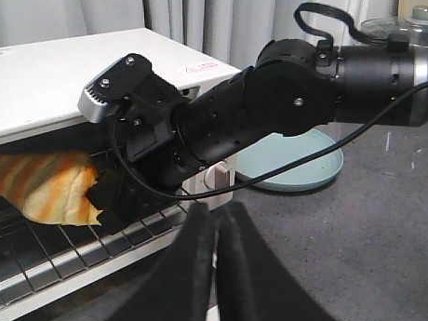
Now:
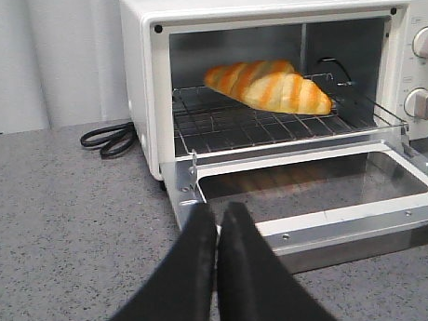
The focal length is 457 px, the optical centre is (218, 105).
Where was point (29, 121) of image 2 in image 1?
out of view
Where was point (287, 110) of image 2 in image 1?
[75, 222]
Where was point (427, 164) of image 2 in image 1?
hidden
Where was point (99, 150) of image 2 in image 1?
out of view
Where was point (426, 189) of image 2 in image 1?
hidden
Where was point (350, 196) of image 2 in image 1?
hidden
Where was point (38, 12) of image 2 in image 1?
out of view
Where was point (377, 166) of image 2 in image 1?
hidden
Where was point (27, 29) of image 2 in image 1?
out of view
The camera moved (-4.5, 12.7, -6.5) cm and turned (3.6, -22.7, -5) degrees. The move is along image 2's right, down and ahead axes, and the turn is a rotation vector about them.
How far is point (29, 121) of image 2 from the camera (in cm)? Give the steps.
Same point in image 1: out of view, so can't triangulate
Depth by eye ≈ 69.3 cm
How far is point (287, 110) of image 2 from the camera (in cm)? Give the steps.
Same point in image 1: (75, 222)
Lens distortion: small
With the camera's turn undone = (75, 222) rotated by (-3.6, 22.7, 5) degrees = (249, 242)
Parallax in y = 242 - 110 = 132 px
Pixels from centre = 242 - 105 = 137 px
Depth = (focal length · move down - pixels from centre · move ahead) / parallax = (457 · 12.7 - 137 · (-6.5)) / 132 = (5803.9 - (-890.5)) / 132 = 6694.4 / 132 = 50.7 cm
